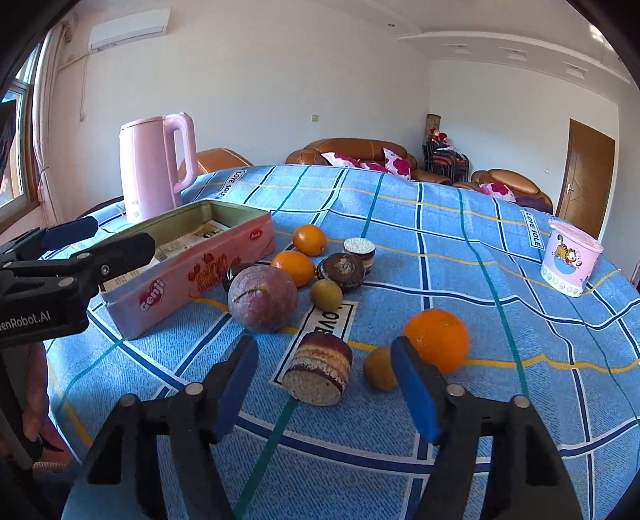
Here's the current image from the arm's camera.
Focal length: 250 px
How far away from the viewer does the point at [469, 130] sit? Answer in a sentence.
Its depth is about 3.0 m.

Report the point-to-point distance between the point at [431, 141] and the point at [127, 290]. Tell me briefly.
Best guess: 4.3 m.

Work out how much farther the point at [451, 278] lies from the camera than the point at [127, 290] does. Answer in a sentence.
It's 0.1 m farther away.

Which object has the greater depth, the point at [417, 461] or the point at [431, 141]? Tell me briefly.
The point at [431, 141], I'd say.

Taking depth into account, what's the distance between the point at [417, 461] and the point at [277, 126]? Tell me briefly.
approx 2.8 m

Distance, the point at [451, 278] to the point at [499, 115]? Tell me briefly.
Close to 4.3 m.

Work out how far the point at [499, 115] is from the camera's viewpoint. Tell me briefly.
2.5 m from the camera.

